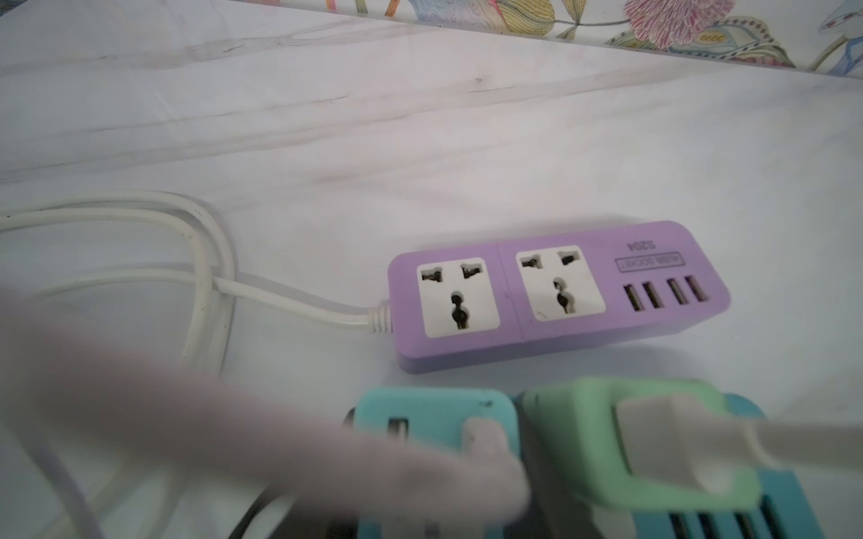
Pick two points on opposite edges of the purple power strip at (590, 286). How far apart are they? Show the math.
Real size: about 15.3 cm
Edge pixels: (392, 316), (713, 268)
Apparent size = sqrt((713 - 392)^2 + (316 - 268)^2) = 325 px
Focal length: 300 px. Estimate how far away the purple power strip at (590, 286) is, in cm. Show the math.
Depth = focal length * real size / apparent size = 300 * 15.3 / 325 = 14.1 cm
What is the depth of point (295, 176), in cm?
20.8
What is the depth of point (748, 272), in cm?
17.6
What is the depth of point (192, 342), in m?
0.152
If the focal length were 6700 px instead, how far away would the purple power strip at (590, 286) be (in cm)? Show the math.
Depth = focal length * real size / apparent size = 6700 * 15.3 / 325 = 315.4 cm
